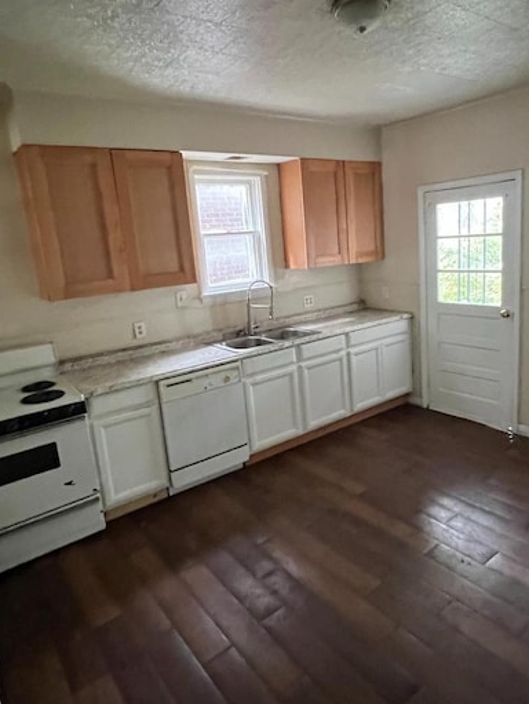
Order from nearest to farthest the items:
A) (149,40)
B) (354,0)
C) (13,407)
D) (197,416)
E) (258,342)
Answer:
(354,0)
(149,40)
(13,407)
(197,416)
(258,342)

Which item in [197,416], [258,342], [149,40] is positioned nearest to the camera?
[149,40]

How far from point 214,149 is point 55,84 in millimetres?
1066

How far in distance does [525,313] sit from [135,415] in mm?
2875

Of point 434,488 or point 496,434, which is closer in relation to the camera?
point 434,488

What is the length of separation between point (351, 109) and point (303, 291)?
1.58 metres

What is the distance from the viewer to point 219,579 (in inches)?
95.1

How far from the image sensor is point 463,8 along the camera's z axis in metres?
1.92

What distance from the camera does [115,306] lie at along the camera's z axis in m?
3.40

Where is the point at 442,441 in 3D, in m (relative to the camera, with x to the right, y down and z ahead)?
(1.41, 0.69, 3.64)

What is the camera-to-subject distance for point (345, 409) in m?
3.98

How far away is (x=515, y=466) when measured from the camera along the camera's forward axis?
317cm

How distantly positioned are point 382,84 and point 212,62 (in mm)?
1137

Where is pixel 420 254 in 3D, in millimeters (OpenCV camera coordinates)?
(1402, -880, 4080)

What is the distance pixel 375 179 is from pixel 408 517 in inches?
117

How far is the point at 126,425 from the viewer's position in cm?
295

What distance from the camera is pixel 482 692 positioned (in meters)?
1.69

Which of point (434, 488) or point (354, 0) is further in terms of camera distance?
point (434, 488)

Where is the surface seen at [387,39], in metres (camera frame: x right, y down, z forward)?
(0.60, -1.53, 2.20)

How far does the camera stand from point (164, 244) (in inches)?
127

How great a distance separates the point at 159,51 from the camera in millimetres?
2249

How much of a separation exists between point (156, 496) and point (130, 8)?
2.66 metres
